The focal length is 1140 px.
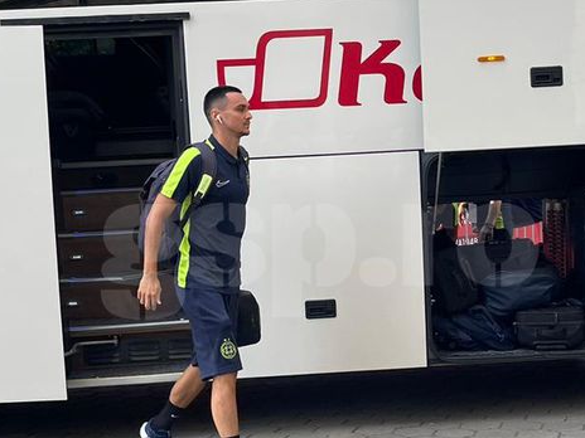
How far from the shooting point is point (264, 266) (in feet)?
19.4

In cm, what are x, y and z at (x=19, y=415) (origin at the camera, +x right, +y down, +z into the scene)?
(-167, 121, 696)

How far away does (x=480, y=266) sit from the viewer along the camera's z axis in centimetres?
649

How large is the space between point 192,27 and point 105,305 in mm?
1608

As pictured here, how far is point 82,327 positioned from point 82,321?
138 millimetres

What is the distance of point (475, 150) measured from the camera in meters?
5.69

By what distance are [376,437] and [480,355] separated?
2.37 feet

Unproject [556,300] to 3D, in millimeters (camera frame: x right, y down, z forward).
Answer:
(1519, 468, 6475)

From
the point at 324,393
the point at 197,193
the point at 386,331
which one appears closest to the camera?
the point at 197,193

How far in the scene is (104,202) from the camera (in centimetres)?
650

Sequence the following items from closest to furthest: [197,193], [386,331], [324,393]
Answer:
[197,193]
[386,331]
[324,393]

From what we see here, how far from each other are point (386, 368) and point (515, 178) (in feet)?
4.35

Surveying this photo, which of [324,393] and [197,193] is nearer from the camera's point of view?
[197,193]

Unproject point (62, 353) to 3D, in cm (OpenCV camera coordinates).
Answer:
(-116, 68, 574)

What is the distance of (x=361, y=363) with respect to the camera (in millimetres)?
5988

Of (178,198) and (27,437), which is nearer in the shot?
(178,198)

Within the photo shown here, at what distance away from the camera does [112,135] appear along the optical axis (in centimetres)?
717

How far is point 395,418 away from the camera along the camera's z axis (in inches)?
254

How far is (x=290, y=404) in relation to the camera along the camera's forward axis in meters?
6.92

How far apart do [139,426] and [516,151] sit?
267 centimetres

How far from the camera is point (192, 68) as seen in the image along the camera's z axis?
18.9 ft

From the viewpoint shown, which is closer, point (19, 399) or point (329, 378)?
point (19, 399)

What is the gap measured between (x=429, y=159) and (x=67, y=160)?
7.76 ft
